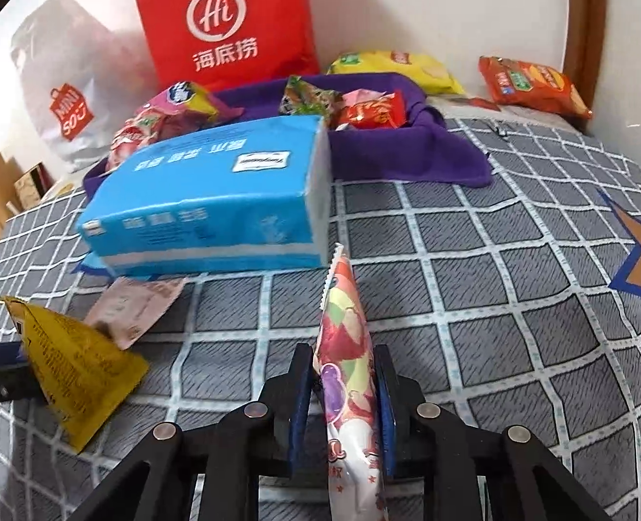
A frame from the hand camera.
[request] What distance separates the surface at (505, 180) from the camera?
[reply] 19.3 cm
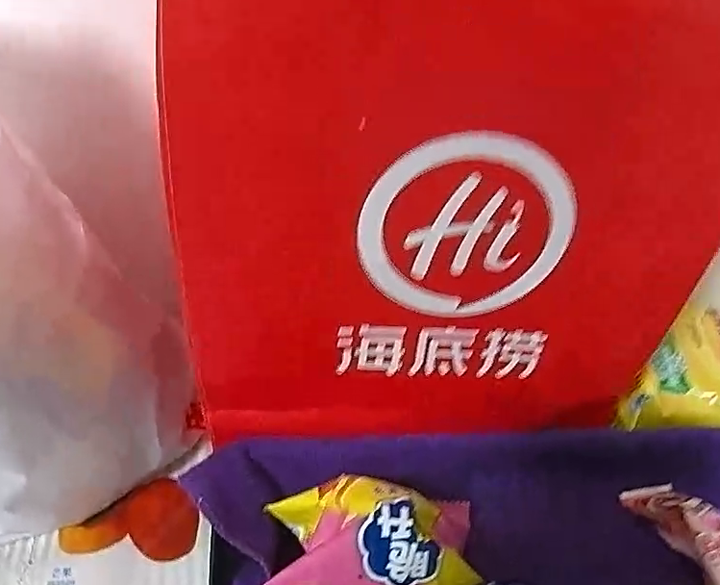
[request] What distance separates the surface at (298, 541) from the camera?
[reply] 25.6 cm
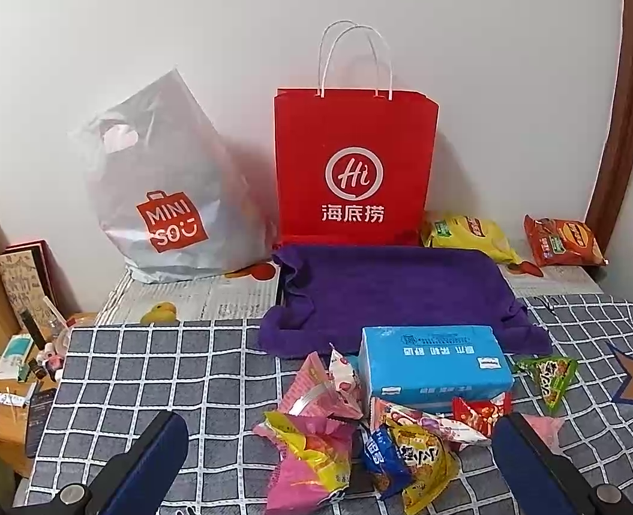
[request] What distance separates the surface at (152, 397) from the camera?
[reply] 37.3 cm
